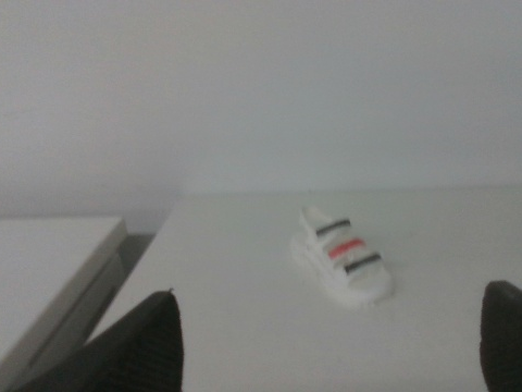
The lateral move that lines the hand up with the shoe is 2.0cm to the right.
